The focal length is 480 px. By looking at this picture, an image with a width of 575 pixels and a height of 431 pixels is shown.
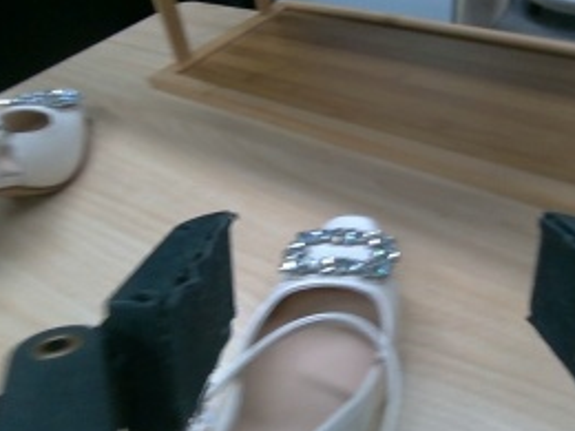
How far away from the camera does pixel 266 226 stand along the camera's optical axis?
1.073ft

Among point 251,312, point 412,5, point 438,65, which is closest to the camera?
point 251,312

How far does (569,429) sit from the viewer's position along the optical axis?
7.85 inches

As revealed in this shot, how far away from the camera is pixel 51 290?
1.043 feet

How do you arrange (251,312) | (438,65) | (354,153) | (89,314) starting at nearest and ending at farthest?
1. (251,312)
2. (89,314)
3. (354,153)
4. (438,65)

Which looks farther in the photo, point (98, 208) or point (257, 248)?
point (98, 208)

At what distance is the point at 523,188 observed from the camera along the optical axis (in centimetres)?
30.4

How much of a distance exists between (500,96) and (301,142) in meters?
0.173

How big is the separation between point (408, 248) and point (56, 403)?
0.254 m

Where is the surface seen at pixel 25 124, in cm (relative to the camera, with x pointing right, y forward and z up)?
(-20.8, 40.8, 7.3)

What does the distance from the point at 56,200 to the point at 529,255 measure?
0.341 meters

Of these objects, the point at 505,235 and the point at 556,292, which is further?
the point at 505,235

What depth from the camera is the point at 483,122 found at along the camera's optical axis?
364mm

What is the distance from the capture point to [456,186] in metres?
0.323

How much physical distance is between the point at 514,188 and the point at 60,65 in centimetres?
51.1

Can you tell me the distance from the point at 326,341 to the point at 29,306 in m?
0.203

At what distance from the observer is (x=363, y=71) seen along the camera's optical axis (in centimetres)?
44.9

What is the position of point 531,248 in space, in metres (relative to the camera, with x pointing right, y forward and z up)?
(0.147, 0.274, -0.020)

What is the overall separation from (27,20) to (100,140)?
741mm

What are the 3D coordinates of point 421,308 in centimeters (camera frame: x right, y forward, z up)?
(7.4, 25.8, -5.1)

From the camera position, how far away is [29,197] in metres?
0.396

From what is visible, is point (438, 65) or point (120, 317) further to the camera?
point (438, 65)

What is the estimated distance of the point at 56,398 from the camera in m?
0.059
